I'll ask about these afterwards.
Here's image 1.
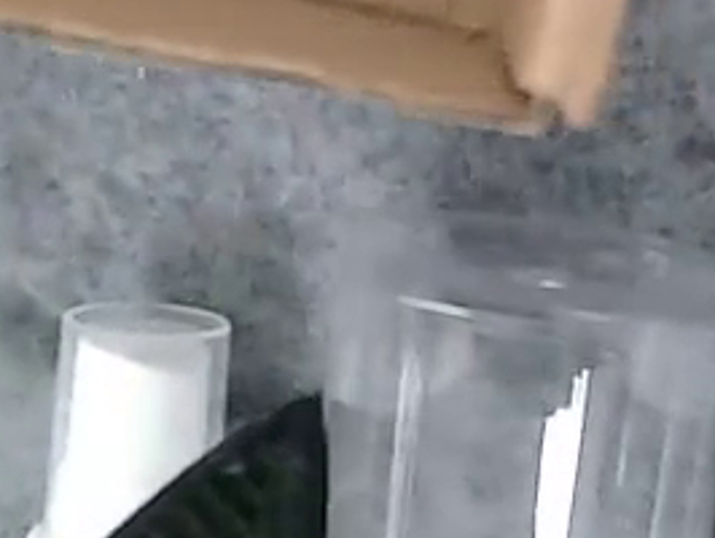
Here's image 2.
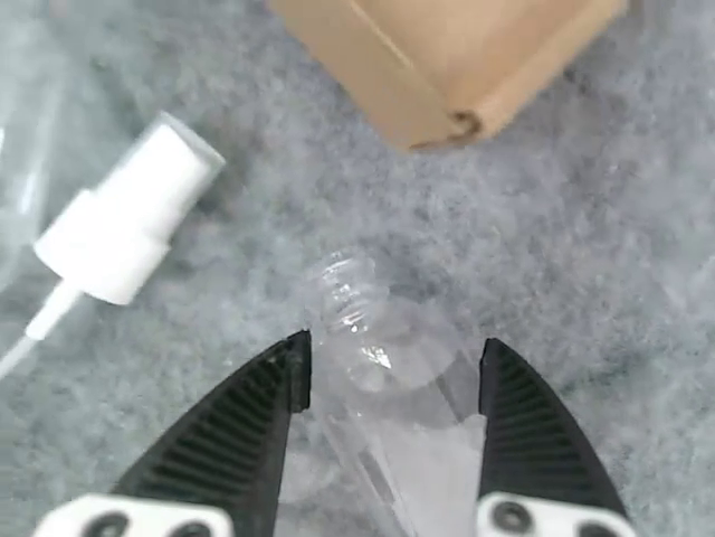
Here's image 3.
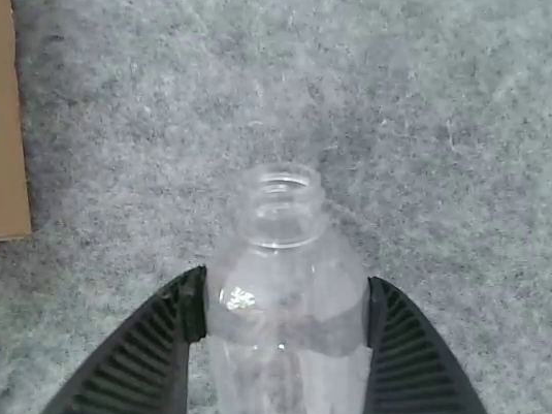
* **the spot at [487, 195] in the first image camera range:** 5.6 inches
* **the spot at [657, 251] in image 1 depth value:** 5.5 inches
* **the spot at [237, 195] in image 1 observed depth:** 5.8 inches
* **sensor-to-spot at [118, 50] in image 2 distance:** 5.1 inches
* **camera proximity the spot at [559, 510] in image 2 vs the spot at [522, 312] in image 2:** the spot at [559, 510] in image 2
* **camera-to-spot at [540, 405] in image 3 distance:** 8.0 inches
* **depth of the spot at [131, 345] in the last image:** 3.9 inches
